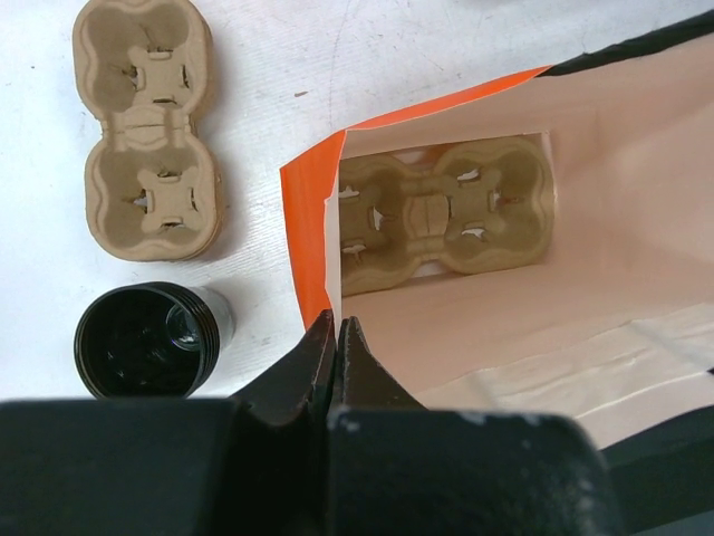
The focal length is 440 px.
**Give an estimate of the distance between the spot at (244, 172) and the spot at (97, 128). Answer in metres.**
0.144 m.

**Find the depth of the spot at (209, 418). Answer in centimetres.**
3.3 cm.

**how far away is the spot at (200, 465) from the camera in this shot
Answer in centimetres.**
3.1 cm.

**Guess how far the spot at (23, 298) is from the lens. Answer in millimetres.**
414 mm.

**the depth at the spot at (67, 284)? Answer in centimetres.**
41.3 cm.

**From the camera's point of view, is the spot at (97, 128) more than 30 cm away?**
Yep.

